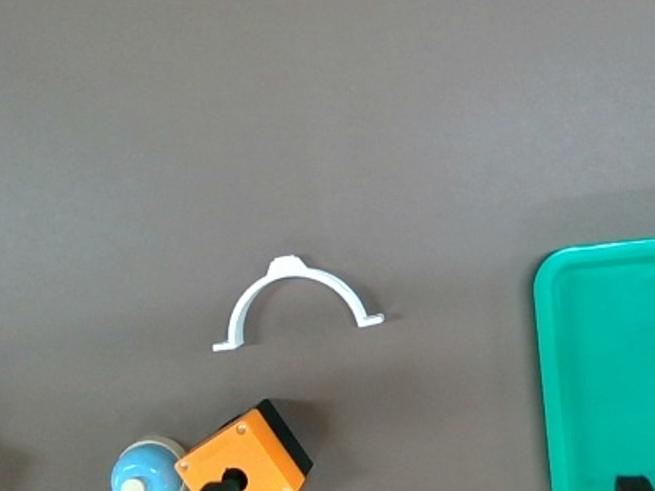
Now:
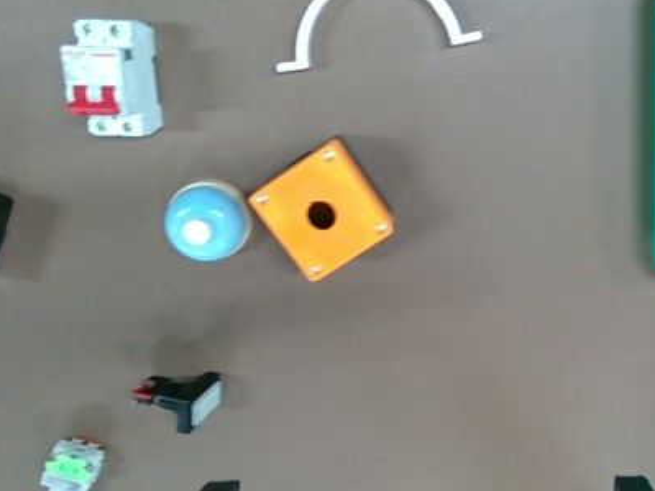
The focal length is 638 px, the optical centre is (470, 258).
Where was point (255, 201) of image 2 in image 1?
[180, 465]
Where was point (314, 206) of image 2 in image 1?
[228, 471]
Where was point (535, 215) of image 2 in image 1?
[444, 470]
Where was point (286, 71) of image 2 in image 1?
[220, 350]
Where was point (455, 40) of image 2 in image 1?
[361, 323]
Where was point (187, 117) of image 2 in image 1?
[141, 385]
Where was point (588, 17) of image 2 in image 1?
[480, 298]
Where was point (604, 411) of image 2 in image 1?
out of view
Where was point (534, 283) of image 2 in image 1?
out of view
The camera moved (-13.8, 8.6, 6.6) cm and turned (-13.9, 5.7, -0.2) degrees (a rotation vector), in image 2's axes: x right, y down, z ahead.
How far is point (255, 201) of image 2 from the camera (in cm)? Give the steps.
In image 1: (180, 465)
Lens distortion: small
Corrected for the turn = (180, 465) rotated by (13.9, -5.7, 0.2) degrees = (115, 308)
Parallax in x = 115 - 255 = -140 px
Pixels from centre = 115 - 470 = -355 px
Depth = (focal length * move right - pixels from centre * move ahead) / parallax = (638 * (-13.8) - (-355) * 6.6) / (-140) = (-8804.4 - (-2343)) / (-140) = -6461.4 / (-140) = 46.2 cm
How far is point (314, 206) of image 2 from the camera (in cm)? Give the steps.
In image 1: (228, 471)
Lens distortion: small
Corrected for the turn = (228, 471) rotated by (13.9, -5.7, 0.2) degrees = (166, 313)
Parallax in x = 166 - 314 = -148 px
Pixels from centre = 166 - 470 = -304 px
Depth = (focal length * move right - pixels from centre * move ahead) / parallax = (638 * (-13.8) - (-304) * 6.6) / (-148) = (-8804.4 - (-2006.4)) / (-148) = -6798 / (-148) = 45.9 cm
